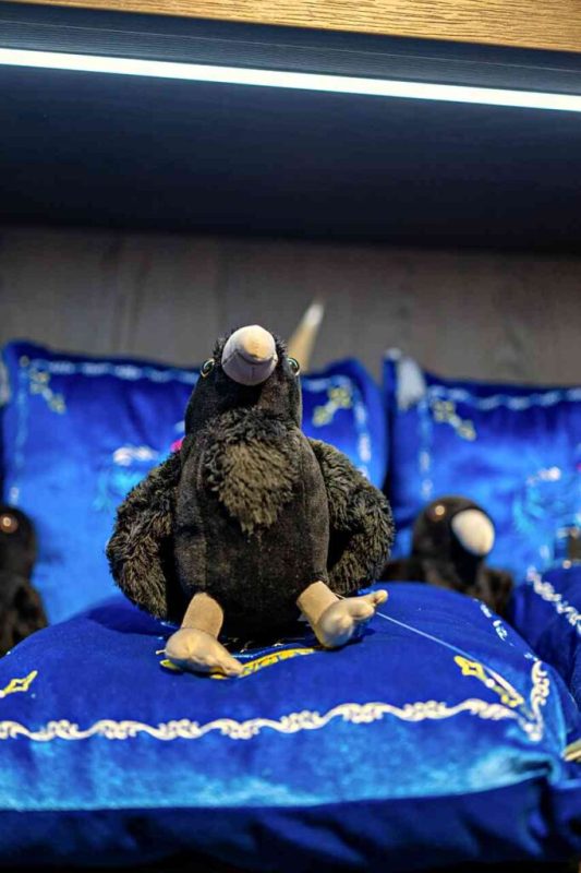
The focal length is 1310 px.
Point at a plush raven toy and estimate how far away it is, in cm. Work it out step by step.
Position in the image: (249, 515)
Edge pixels: (235, 672), (258, 329)
Apparent span = √((258 - 235)² + (672 - 329)²) = 344 px
Physical span ≈ 23.0 cm
Distance from the camera = focal length · physical span / apparent span = 1310 · 23.0 / 344 = 87.6 cm
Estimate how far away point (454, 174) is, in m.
1.245
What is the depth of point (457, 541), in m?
1.161
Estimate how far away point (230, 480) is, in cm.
85.1
